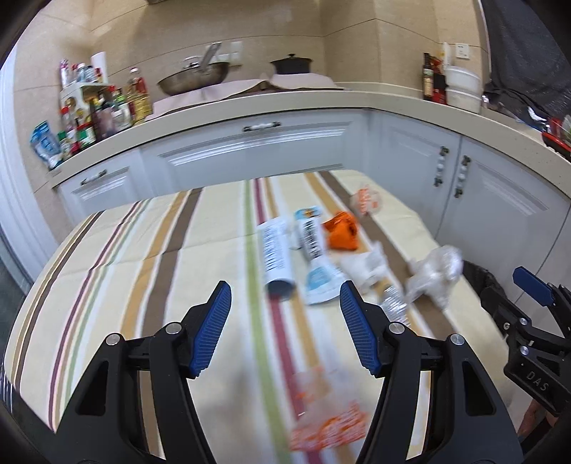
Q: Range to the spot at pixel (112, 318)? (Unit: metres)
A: 0.190
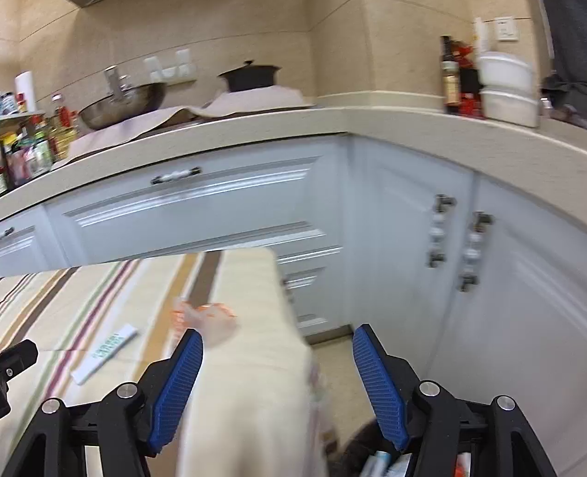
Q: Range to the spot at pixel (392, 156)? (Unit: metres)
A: 0.503
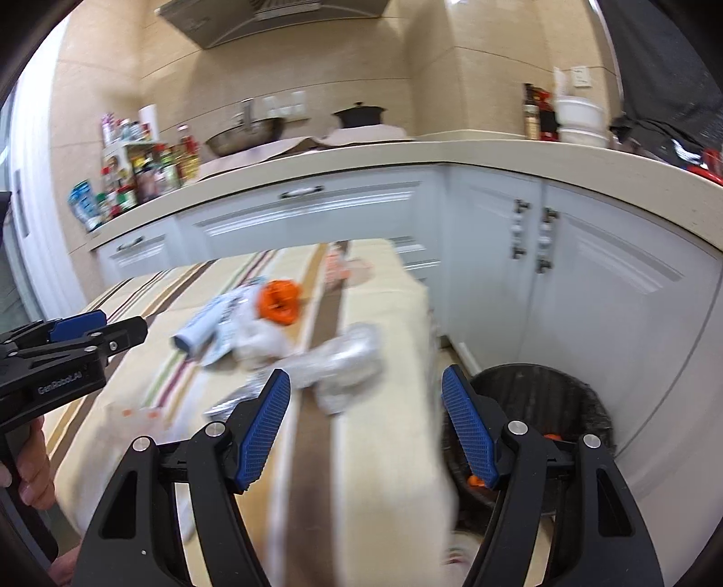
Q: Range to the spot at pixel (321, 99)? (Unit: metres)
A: 0.993
